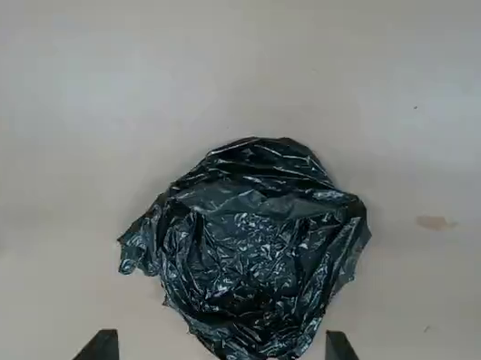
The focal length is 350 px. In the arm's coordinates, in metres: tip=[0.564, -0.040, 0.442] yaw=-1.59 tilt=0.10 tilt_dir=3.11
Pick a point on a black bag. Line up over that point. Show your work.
Black bag: pixel (252, 240)
Spot straight below the gripper: (241, 207)
Error right in the picture ≈ 0.016 m
Error up in the picture ≈ -0.081 m
Picture right, in the arm's axes = (cos(yaw), sin(yaw)) = (cos(-1.59), sin(-1.59)) = (-0.019, -1.000)
Picture up, in the arm's axes = (-sin(yaw), cos(yaw)) = (1.000, -0.019)
Move = error right × picture right + error up × picture up = 0.016 × (-0.019, -1.000) + (-0.081) × (1.000, -0.019) = (-0.081, -0.014) m
New position = tip + move = (0.564, -0.040) + (-0.081, -0.014) = (0.483, -0.054) m
Length of the move = √((-0.081)² + (-0.014)²) = 0.082 m
Lined up already (within 0.02 m)? 0.082 ≥ 0.02, so no
